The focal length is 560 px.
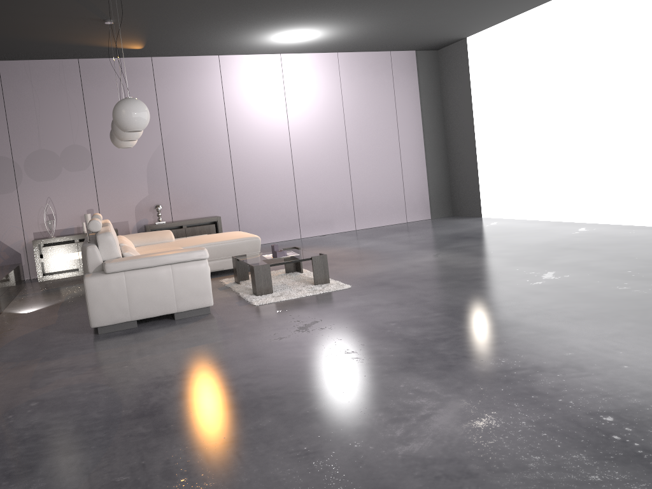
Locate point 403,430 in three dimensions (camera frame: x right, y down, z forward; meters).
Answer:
(0.31, 0.84, 2.21)

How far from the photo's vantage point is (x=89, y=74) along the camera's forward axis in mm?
8029

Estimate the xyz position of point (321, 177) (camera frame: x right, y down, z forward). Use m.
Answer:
(-0.08, -0.65, 9.37)

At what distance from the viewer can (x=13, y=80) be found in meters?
7.68

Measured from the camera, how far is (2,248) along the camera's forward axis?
7.69 m

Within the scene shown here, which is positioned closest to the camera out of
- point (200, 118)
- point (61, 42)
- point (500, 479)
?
point (500, 479)

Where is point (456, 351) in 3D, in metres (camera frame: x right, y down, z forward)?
(0.70, 0.73, 3.04)

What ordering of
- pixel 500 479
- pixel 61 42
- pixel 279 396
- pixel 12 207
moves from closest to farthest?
pixel 500 479 < pixel 279 396 < pixel 61 42 < pixel 12 207

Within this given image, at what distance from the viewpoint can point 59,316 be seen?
5.09 metres

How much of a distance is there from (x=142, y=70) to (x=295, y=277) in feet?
14.7

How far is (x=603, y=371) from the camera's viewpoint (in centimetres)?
256

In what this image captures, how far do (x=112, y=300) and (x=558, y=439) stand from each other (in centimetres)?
332

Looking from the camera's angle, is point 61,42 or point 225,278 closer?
point 225,278

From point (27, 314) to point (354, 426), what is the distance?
4271 millimetres

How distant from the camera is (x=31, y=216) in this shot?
782 cm

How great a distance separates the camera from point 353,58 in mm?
9515

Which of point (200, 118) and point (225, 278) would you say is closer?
point (225, 278)

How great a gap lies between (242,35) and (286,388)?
5992 millimetres

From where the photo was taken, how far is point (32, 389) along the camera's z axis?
10.4ft

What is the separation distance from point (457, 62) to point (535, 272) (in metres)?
5.80

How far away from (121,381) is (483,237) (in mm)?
5141

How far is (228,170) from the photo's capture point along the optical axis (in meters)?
8.80

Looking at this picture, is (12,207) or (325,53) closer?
(12,207)
